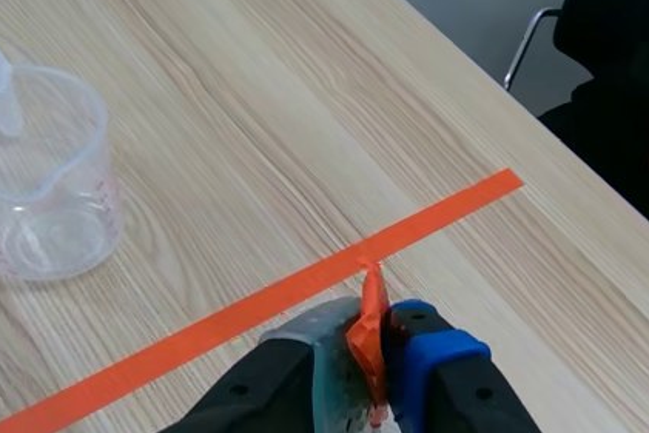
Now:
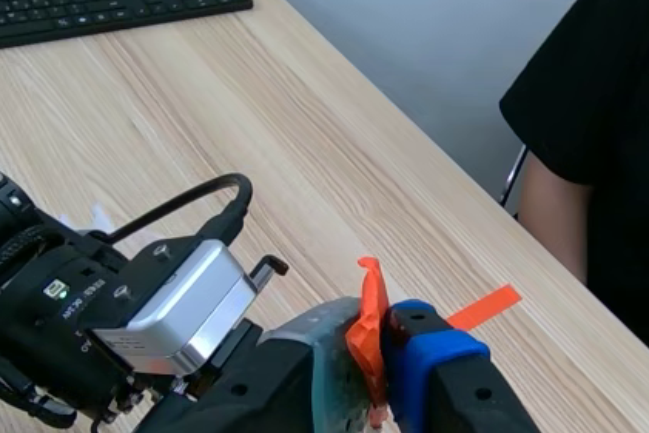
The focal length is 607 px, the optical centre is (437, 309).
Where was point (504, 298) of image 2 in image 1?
[503, 183]
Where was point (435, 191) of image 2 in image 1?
[422, 66]
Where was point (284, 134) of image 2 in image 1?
out of view
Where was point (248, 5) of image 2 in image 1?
out of view
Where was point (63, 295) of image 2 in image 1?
out of view
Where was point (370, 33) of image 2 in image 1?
out of view
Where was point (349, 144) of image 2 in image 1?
[320, 11]
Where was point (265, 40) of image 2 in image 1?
out of view
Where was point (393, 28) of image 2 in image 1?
out of view
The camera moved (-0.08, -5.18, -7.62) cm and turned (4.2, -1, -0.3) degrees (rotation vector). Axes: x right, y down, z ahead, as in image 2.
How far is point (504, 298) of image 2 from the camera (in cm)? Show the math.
In image 1: (503, 183)
Lens distortion: small
With the camera's turn undone = (503, 183) rotated by (-4.2, 1, 0.3) degrees = (513, 229)
Shift in y = 229 - 298 = -69 px
Pixels from centre = 229 - 309 = -80 px
Depth = (focal length * move down - pixels from centre * move ahead) / shift = (607 * (-5.18) - (-80) * (-7.62)) / (-69) = (-3144.26 - 609.6) / (-69) = -3753.86 / (-69) = 54.4 cm
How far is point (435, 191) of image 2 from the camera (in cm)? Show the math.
In image 1: (422, 66)
Lens distortion: small
With the camera's turn undone = (422, 66) rotated by (-4.2, 1, 0.3) degrees = (434, 116)
Shift in y = 116 - 191 = -75 px
Pixels from centre = 116 - 309 = -193 px
Depth = (focal length * move down - pixels from centre * move ahead) / shift = (607 * (-5.18) - (-193) * (-7.62)) / (-75) = (-3144.26 - 1470.66) / (-75) = -4614.92 / (-75) = 61.5 cm
